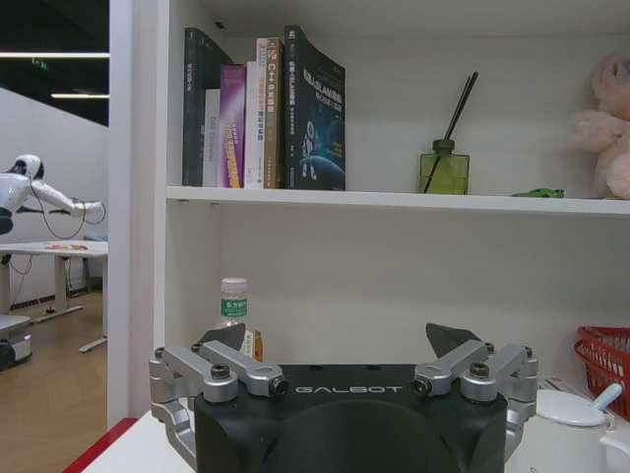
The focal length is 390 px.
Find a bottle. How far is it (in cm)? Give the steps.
Location: (443, 172)
Opposite edges: (419, 165), (468, 167)
Apparent size = √((468 - 419)² + (167 - 165)²) = 49 px
Actual size ≈ 9.0 cm
Distance = focal length × actual size / apparent size = 390 × 9.0 / 49 = 71.6 cm
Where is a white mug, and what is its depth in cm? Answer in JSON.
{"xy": [565, 439], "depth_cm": 42.2}
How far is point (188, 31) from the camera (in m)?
0.612
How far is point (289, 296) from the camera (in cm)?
81.4
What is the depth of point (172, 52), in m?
0.578
